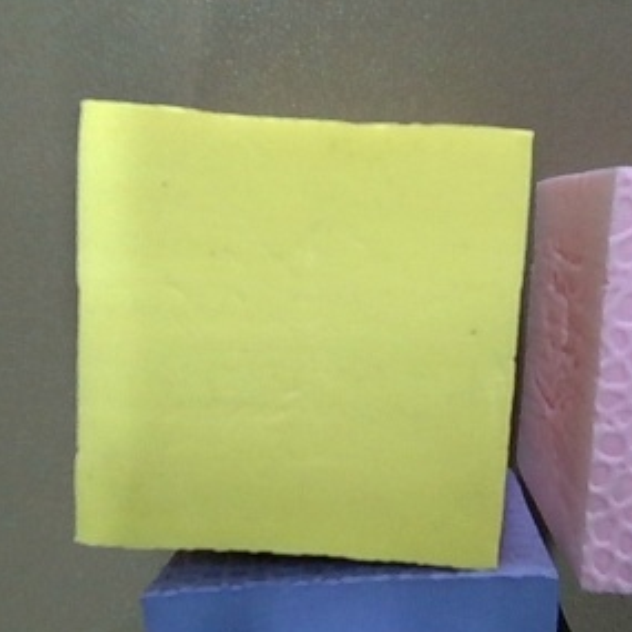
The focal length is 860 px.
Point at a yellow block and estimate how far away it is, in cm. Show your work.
Location: (300, 284)
Endpoints: (82, 322), (515, 348)
Apparent size = √((515 − 82)² + (348 − 322)²) = 434 px
Real size ≈ 5.8 cm
Distance from the camera = focal length × real size ÷ apparent size = 860 × 5.8 ÷ 434 = 11.5 cm
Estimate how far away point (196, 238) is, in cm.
11.2
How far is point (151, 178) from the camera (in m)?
0.111
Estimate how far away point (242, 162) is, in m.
0.112
